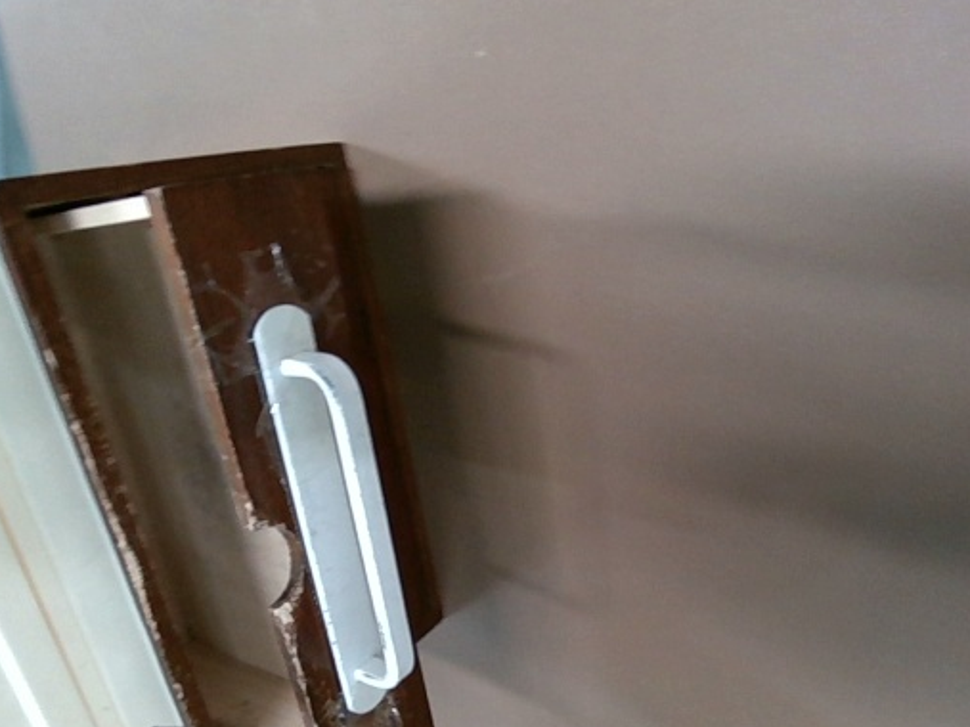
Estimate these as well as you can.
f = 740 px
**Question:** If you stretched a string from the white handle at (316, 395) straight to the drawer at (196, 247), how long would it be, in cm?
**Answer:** 8.2 centimeters.

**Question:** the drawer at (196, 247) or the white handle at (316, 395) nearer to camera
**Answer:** The drawer.

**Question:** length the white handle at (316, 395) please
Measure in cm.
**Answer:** 19.2 centimeters.

